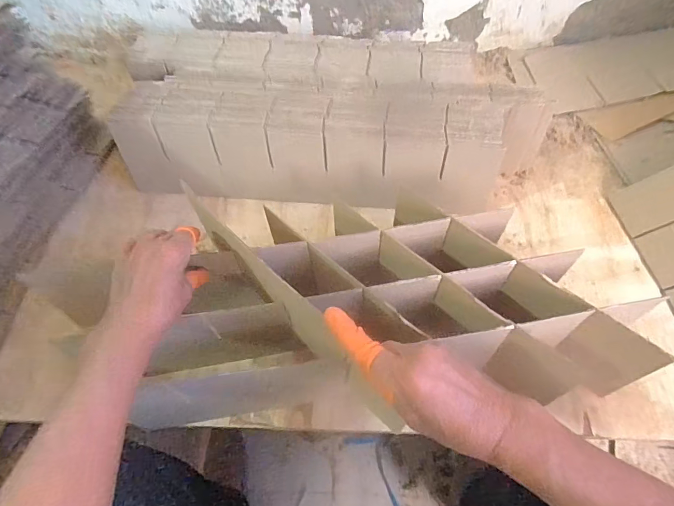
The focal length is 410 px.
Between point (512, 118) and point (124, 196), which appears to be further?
point (124, 196)

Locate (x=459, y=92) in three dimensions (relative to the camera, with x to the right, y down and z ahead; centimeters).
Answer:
(17.4, -22.9, 58.3)

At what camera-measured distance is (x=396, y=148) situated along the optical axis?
0.551 metres

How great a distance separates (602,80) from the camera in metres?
0.753

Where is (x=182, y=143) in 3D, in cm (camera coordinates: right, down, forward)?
(-22.6, -16.1, 59.9)

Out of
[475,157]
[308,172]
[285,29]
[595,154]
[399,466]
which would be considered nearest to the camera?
[475,157]

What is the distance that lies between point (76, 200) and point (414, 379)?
2.109 ft

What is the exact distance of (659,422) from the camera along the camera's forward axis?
0.461 metres

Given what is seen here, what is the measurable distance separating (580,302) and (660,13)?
2.289 ft

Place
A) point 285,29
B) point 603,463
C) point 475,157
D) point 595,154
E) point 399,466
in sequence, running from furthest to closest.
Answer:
point 285,29
point 399,466
point 595,154
point 475,157
point 603,463

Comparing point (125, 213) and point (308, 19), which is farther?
point (308, 19)

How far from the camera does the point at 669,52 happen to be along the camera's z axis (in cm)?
74.9

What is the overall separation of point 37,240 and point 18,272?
0.060 meters

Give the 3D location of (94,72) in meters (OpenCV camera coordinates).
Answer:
(-0.499, -0.370, 0.840)

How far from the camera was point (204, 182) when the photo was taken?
2.125 feet

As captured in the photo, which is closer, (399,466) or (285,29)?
(399,466)

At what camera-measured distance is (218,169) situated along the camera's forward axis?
627 mm

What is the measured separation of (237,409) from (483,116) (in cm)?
49.6

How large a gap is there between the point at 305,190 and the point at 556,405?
446mm

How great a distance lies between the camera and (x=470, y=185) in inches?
23.14

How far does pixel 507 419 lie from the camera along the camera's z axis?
0.939ft

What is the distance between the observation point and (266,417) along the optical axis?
1.569 ft

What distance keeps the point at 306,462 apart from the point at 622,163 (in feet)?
2.449
